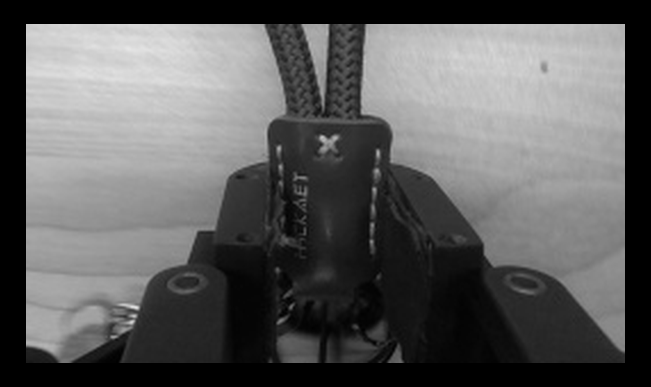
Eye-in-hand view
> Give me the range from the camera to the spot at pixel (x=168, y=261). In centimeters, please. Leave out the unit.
12.5
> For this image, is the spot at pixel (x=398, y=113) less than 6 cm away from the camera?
No
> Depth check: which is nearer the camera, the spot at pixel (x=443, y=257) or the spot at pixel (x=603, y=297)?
spot at pixel (x=443, y=257)
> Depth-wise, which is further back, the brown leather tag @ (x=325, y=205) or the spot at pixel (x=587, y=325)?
brown leather tag @ (x=325, y=205)
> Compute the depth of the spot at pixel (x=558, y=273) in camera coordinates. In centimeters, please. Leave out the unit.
12.5
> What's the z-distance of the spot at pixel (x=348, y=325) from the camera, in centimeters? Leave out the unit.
11.9
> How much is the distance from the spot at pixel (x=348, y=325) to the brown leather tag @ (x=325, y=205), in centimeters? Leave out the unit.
4.3
